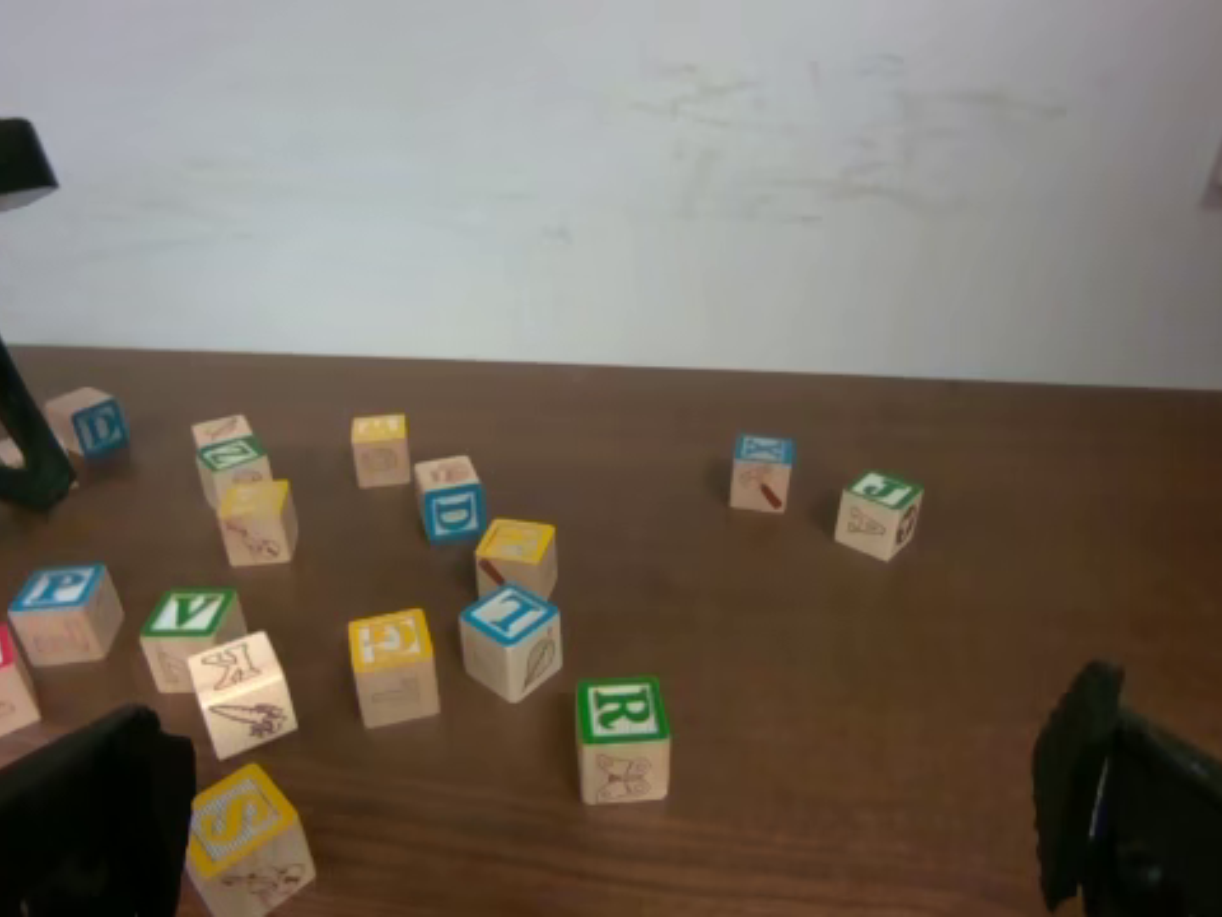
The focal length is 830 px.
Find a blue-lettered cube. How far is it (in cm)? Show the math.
Position in the image: (512, 622)
Endpoints: (475, 604), (549, 678)
Span in pixels = sqrt((549 - 475)^2 + (678 - 604)^2) = 105 px
Real span ≈ 4.3 cm
Depth = focal length * real span / span in pixels = 830 * 4.3 / 105 = 34.0 cm
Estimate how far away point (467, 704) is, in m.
0.333
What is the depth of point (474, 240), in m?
0.608
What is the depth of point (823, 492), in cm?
47.6
